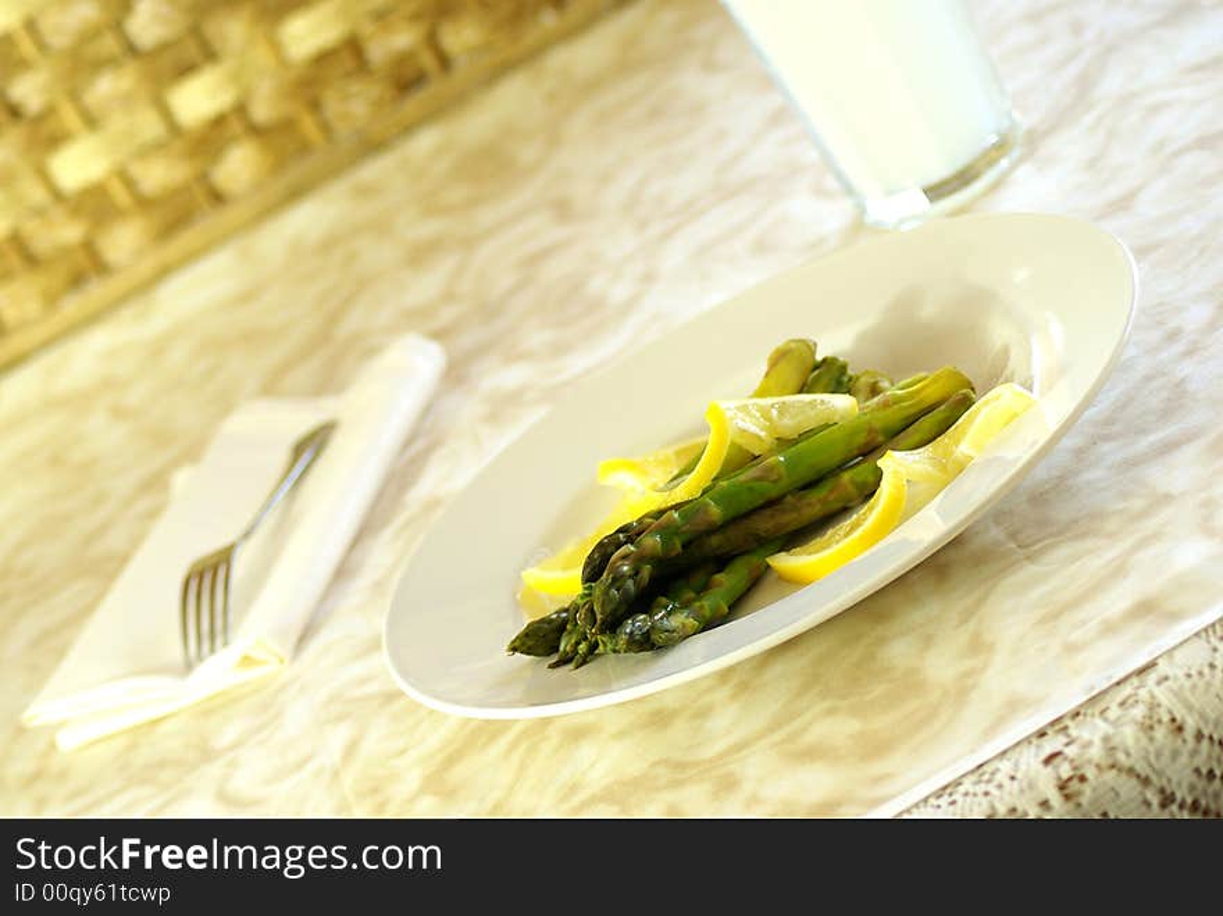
### Compute the real length of the green asparagus spear seen at [763, 487]. In inches, please. Roughly is fine.
about 5 in

### Estimate the distance between the camera and the white cloth napkin seen at [264, 569]. In inches, please. Roughly is fine.
about 37 in

